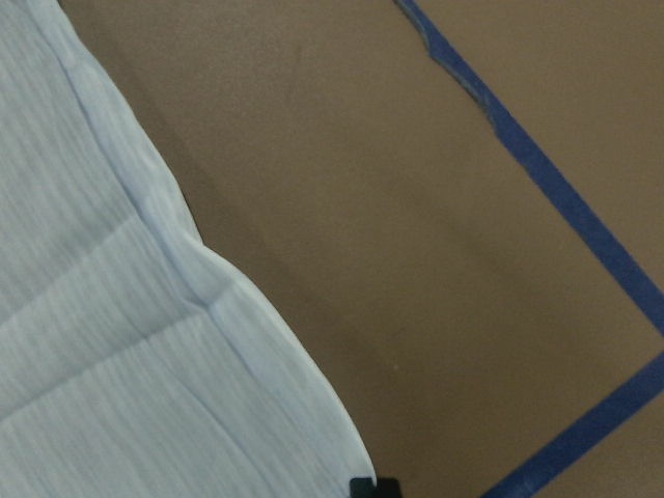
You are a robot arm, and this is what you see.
In this image, the depth of pixel x=399, y=396 is roughly seventeen centimetres.
Looking through the camera, pixel x=204, y=383 is about seventeen centimetres away.
Pixel x=336, y=215 sits eighteen centimetres from the camera.
